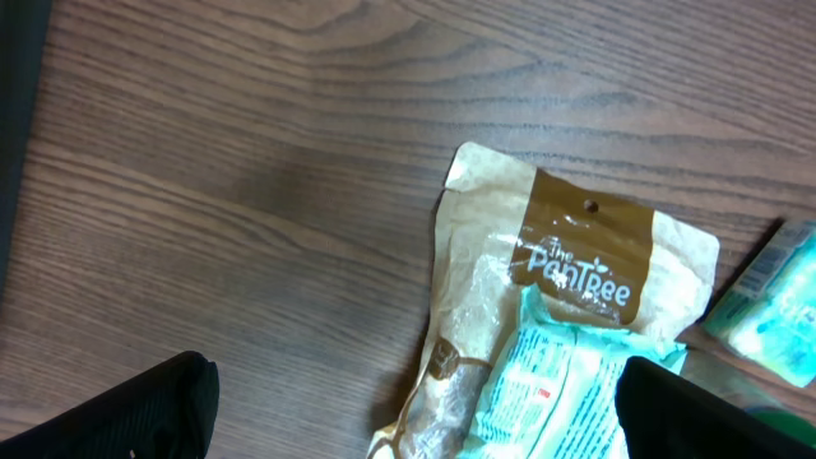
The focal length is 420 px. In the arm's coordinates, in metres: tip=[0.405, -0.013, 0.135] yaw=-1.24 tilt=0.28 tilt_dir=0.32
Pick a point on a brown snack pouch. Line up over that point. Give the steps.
Brown snack pouch: at (619, 263)
Going straight down, the gripper lands at: (407, 247)
Gap right in the image ≈ 0.107 m
Gap up in the image ≈ -0.002 m
Image right, in the arm's axes = (cos(yaw), sin(yaw)) = (cos(-1.24), sin(-1.24)) = (0.325, -0.946)
Image up, in the arm's axes = (-sin(yaw), cos(yaw)) = (0.946, 0.325)
Move = gap right * image right + gap up * image up = 0.107 * (0.325, -0.946) + (-0.002) * (0.946, 0.325) = (0.033, -0.102) m
Goal = tip + move = (0.405, -0.013) + (0.033, -0.102) = (0.438, -0.115) m
Length of the move = sqrt(0.033^2 + (-0.102)^2) = 0.107 m
Lined up before the move (within 0.02 m)? 0.107 >= 0.02, so no
